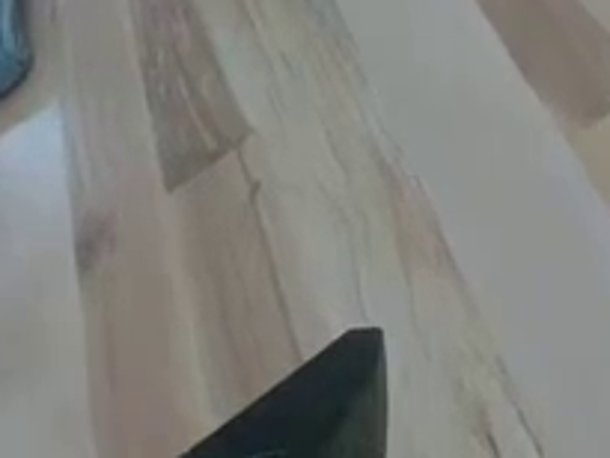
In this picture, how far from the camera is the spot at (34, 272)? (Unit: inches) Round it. 15
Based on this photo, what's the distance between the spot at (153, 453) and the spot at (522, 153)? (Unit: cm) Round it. 14
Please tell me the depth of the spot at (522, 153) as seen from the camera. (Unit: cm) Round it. 27
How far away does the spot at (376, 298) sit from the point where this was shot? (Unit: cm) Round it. 28
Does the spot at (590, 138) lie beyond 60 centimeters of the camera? no
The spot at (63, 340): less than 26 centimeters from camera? no
